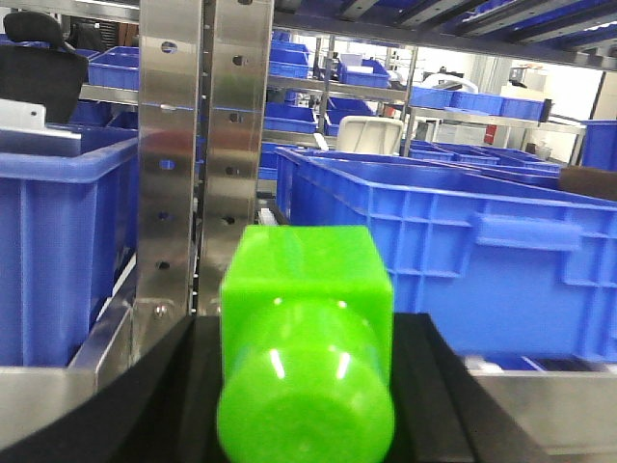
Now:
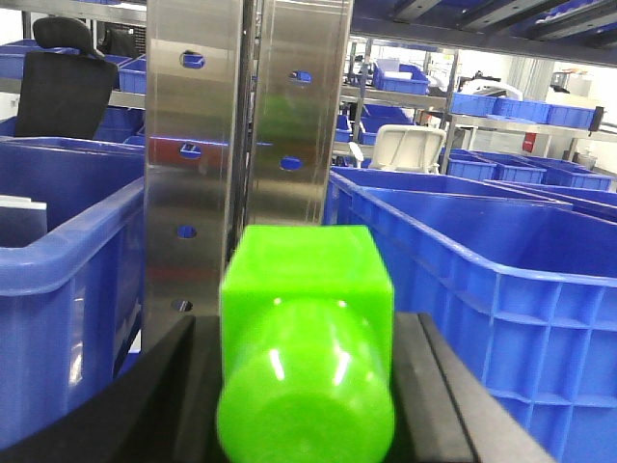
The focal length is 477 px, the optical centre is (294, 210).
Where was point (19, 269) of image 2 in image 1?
[71, 167]
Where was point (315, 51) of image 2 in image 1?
[249, 42]
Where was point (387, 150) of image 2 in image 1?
[349, 140]
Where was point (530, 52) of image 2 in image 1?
[458, 47]
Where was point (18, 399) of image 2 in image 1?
[64, 256]
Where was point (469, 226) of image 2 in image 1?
hidden
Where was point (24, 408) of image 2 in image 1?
[67, 263]
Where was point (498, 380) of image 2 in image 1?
hidden
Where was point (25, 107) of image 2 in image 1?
out of view
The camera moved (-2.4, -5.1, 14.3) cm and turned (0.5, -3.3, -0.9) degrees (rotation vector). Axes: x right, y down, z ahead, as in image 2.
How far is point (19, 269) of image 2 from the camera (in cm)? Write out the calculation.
Match in image 1: (71, 167)
Lens distortion: small
Corrected for the turn = (71, 167) rotated by (-0.5, 3.3, 0.9) degrees = (104, 169)
Parallax in y = 169 - 269 = -100 px
Pixels from centre = 169 - 210 = -41 px
Depth = (focal length · move down - pixels from centre · move ahead) / parallax = (477 · (-5.1) - (-41) · 14.3) / (-100) = (-2432.7 - (-586.3)) / (-100) = -1846.4 / (-100) = 18.5 cm
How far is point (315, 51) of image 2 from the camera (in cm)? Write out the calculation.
Match in image 1: (249, 42)
Lens distortion: small
Corrected for the turn = (249, 42) rotated by (-0.5, 3.3, 0.9) degrees = (279, 47)
Parallax in x = 279 - 315 = -36 px
Pixels from centre = 279 - 294 = -15 px
Depth = (focal length · move right - pixels from centre · move ahead) / parallax = (477 · (-2.4) - (-15) · 14.3) / (-36) = (-1144.8 - (-214.5)) / (-36) = -930.3 / (-36) = 25.8 cm
